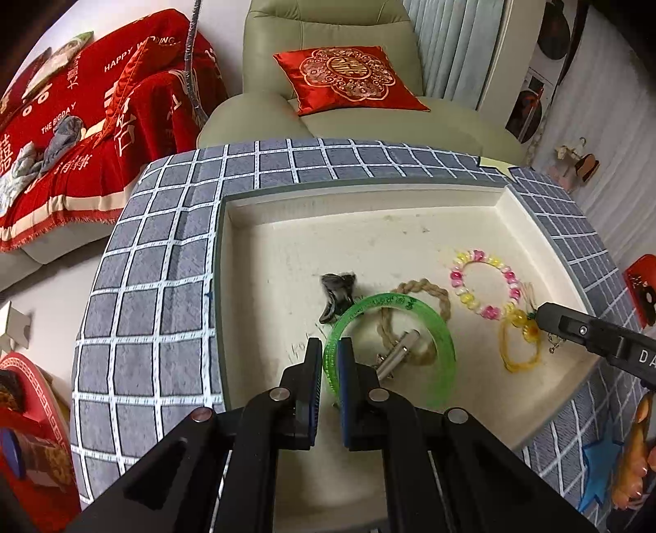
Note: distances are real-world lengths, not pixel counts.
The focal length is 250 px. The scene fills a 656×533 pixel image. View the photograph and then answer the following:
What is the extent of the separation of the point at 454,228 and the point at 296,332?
168mm

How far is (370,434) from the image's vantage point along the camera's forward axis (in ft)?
0.212

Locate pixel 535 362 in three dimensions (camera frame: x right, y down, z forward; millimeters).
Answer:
(161, 64, 143)

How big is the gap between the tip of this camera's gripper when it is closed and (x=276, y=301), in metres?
0.048

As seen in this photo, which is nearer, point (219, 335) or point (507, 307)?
point (219, 335)

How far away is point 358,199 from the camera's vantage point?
19.7cm

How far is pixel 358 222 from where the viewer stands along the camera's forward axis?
0.661 ft

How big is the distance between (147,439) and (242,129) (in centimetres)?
52.1

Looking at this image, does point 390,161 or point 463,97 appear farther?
point 463,97

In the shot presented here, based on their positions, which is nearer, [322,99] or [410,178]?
[410,178]

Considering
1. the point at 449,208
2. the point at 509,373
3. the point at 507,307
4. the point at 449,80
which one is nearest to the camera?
the point at 509,373

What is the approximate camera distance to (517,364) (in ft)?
0.460

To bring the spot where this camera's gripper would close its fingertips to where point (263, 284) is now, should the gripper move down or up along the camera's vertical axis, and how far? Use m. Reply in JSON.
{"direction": "up", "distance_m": 0.032}

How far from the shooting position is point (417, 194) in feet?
0.679

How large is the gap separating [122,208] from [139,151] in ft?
0.648

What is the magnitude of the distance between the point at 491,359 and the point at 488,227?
14.3 centimetres

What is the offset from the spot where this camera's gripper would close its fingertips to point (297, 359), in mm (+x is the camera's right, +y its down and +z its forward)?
(-18, 10, 7)

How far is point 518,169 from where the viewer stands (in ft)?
1.083

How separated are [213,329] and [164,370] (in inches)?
1.75

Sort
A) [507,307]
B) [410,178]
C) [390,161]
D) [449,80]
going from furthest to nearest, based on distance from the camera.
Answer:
1. [449,80]
2. [390,161]
3. [410,178]
4. [507,307]

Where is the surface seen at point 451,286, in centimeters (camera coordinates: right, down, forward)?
(8.9, 0.4, 17.3)

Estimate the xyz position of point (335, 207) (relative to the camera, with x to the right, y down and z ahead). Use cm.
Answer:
(0.4, -5.8, 19.8)

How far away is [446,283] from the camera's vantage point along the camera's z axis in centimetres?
17.4

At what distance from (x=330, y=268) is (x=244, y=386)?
0.096 m

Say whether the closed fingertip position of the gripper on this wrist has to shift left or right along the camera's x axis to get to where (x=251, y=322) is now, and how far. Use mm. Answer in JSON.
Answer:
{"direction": "left", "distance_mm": 48}

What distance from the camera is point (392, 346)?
0.467 ft

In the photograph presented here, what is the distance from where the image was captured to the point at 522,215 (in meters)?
0.207
